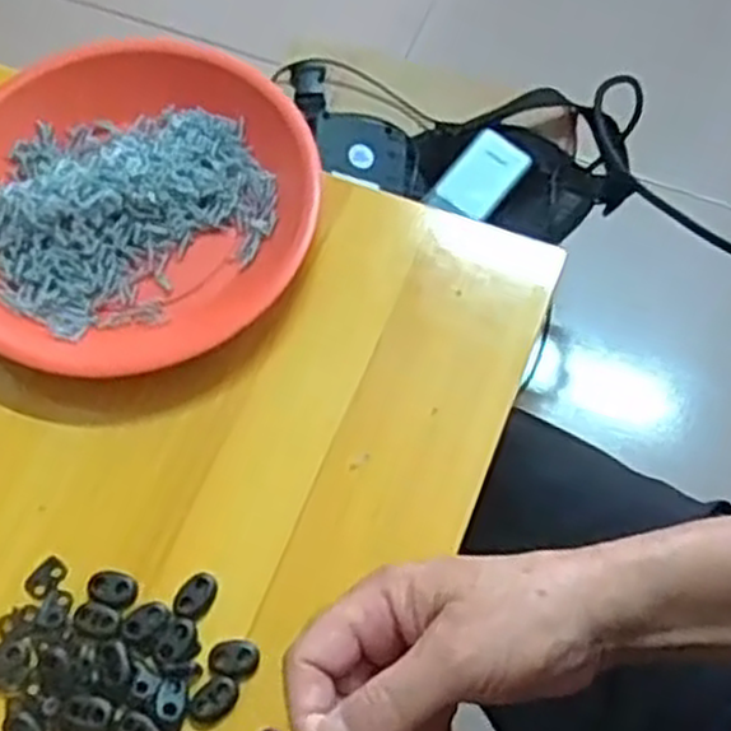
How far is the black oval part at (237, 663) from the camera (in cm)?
42.7
